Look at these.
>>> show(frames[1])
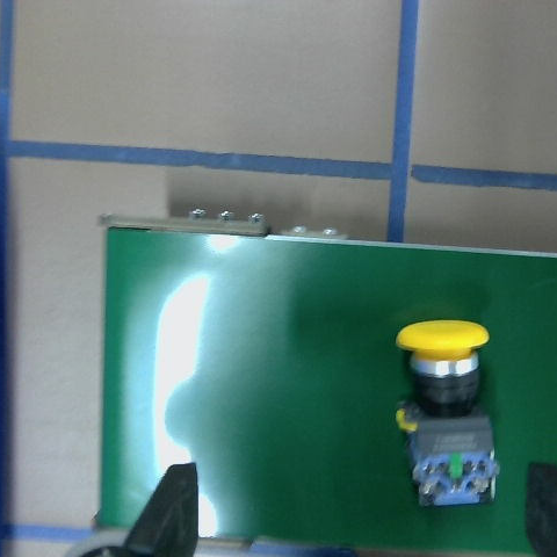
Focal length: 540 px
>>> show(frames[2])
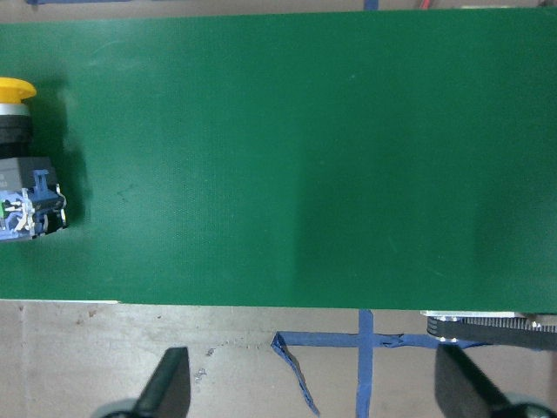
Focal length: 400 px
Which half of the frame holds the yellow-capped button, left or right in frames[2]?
left
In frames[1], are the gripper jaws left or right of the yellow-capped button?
left
